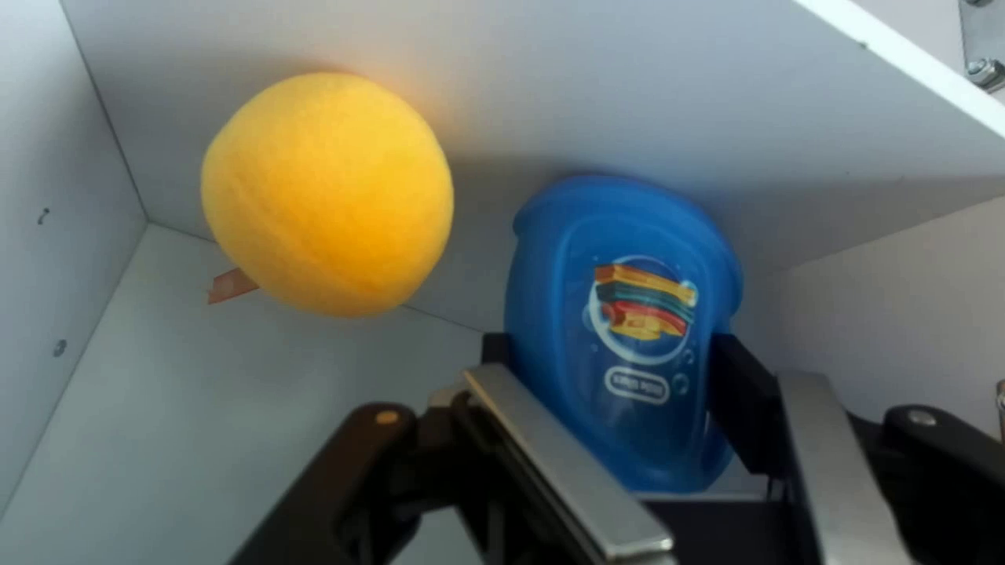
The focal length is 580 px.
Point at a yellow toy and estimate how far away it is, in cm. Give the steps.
Pixel: (327, 195)
Edges: (230, 120), (433, 268)
Apparent size = sqrt((433 - 230)^2 + (268 - 120)^2) = 251 px
True size ≈ 6.3 cm
Depth = focal length * true size / apparent size = 580 * 6.3 / 251 = 14.6 cm
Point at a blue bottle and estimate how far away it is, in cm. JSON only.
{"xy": [612, 235], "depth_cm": 15.3}
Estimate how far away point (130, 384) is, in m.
0.279
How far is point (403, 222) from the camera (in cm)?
14.5
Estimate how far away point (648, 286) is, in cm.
14.8
